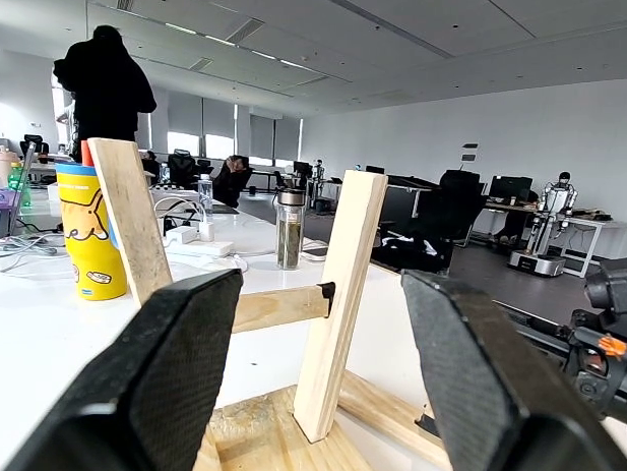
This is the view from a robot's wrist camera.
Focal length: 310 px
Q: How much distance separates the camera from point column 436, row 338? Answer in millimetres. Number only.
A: 73
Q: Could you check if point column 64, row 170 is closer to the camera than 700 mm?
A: yes
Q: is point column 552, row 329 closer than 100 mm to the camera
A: no
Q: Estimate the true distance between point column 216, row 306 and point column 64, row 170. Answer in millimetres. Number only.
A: 502
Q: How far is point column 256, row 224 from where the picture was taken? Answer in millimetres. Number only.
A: 1212
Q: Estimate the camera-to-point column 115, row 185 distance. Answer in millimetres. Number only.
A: 151
